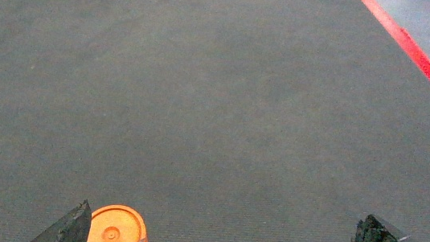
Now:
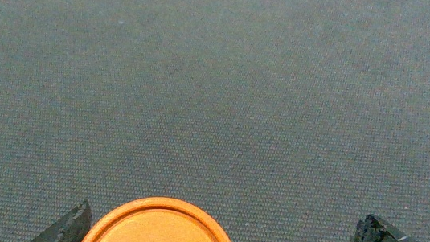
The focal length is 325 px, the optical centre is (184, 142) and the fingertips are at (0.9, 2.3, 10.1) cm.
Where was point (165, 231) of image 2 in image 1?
[116, 217]
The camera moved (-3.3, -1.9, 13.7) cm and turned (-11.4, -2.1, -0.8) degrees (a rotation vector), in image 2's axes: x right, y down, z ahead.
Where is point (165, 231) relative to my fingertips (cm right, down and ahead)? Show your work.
In image 1: (116, 217)
Lens distortion: small
Without the rotation = (116, 217) rotated by (11.4, 2.1, 0.8) degrees = (129, 150)
Shift in y = 150 − 231 = -81 px
Pixels from centre = 150 − 142 = 8 px
Depth = (focal length × move down − pixels from centre × move ahead) / shift = (325 × (-1.9) − 8 × 13.7) / (-81) = (-617.5 − 109.6) / (-81) = -727.1 / (-81) = 9.0 cm
Right of the camera = (x − centre x) × depth / focal length = (165 − 184) × 9.0 / 325 = -0.5 cm
Down from the camera = (y − centre y) × depth / focal length = (231 − 142) × 9.0 / 325 = 2.5 cm
Offset = (right, down, depth) − fingertips = (-0.5, 2.5, 9.0) − (0.9, 2.3, 10.1) = (-1.4, 0.2, -1.1) cm
Between the fingers? yes
